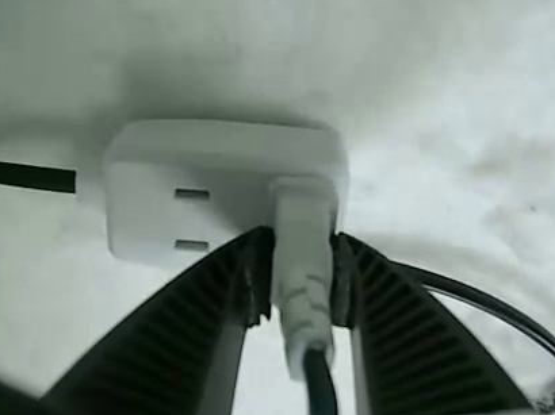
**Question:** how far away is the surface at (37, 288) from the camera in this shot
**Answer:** That's 17.8 cm.

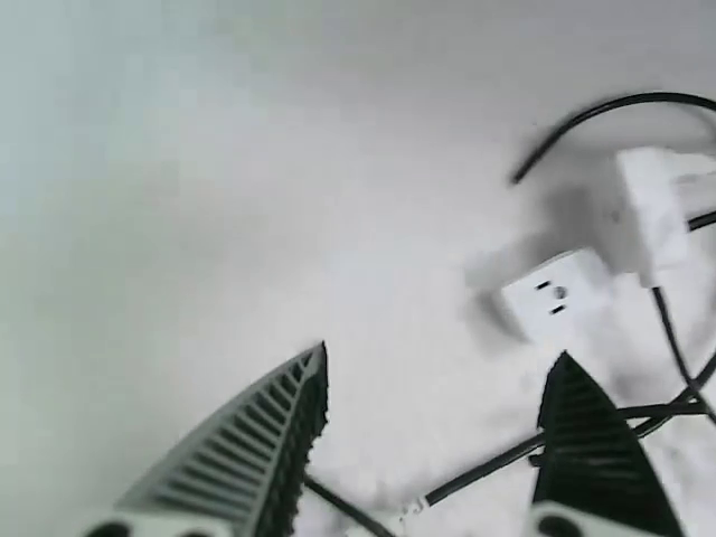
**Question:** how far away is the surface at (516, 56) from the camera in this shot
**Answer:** That's 27.9 cm.

